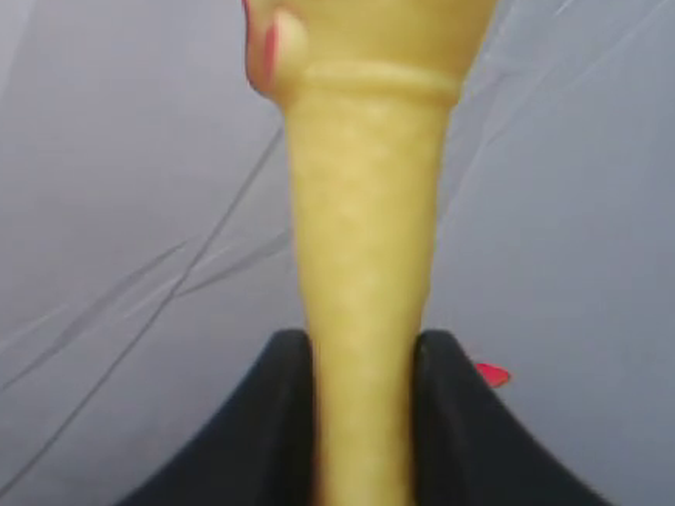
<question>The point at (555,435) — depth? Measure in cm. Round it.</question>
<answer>61 cm</answer>
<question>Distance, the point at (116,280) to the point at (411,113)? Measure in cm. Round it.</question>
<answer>35 cm</answer>
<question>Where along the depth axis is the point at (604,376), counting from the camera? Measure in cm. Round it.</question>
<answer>60 cm</answer>
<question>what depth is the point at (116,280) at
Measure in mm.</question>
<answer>424 mm</answer>
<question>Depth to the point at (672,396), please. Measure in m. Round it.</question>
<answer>0.64 m</answer>
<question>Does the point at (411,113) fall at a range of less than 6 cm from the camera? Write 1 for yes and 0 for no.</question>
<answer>0</answer>
